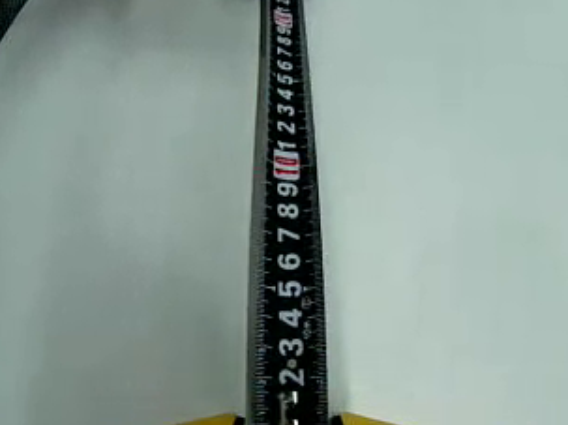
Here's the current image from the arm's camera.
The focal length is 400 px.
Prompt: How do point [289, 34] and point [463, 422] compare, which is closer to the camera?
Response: point [463, 422]

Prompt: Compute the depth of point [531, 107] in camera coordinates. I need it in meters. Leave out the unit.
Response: 0.186

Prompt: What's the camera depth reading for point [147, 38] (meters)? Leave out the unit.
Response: 0.217

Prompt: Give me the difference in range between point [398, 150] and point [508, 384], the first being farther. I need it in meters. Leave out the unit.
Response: 0.046

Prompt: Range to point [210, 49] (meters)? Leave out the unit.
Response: 0.209

